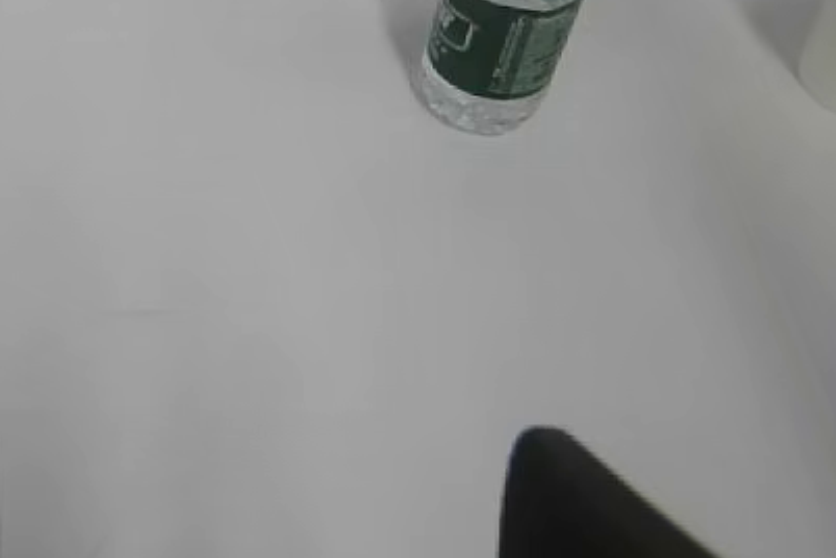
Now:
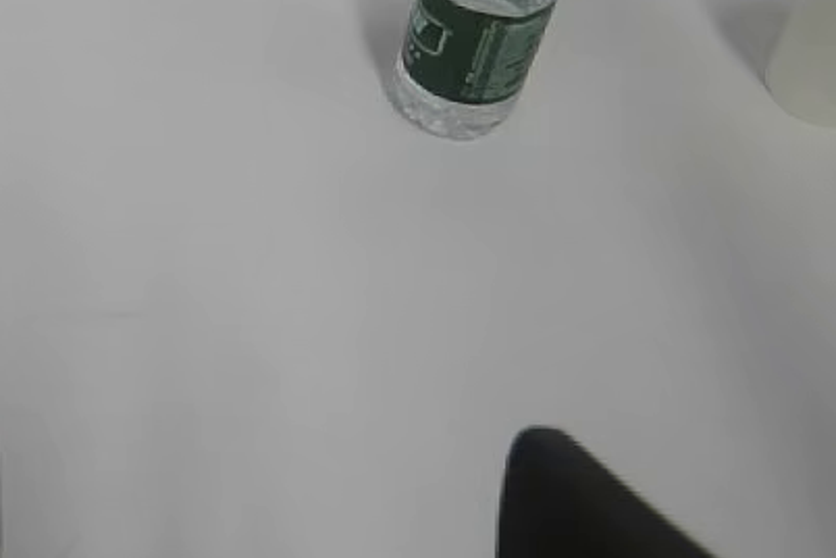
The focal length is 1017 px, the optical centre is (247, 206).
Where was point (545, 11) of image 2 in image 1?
[573, 4]
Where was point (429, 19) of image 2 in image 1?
[455, 14]
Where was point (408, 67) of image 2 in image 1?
[434, 63]
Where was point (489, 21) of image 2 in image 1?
[517, 15]
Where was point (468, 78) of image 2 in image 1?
[496, 73]
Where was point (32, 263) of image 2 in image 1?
[60, 262]
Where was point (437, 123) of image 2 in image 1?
[464, 119]
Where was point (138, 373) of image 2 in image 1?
[166, 371]
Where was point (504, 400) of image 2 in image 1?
[534, 397]
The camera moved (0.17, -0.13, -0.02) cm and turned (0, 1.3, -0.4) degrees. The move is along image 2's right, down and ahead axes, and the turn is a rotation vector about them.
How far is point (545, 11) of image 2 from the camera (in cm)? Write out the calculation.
Match in image 1: (573, 4)
Lens distortion: small
With the camera's turn undone = (573, 4) rotated by (0, -1.3, 0.4) degrees = (549, 8)
Parallax in x = 549 - 545 = 4 px, too small to triangulate
Depth by eye ≈ 42.4 cm
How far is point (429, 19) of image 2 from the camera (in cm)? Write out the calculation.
Match in image 1: (455, 14)
Lens distortion: small
With the camera's turn undone = (455, 14) rotated by (0, -1.3, 0.4) degrees = (432, 16)
Parallax in x = 432 - 429 = 3 px, too small to triangulate
Depth by eye ≈ 43.9 cm
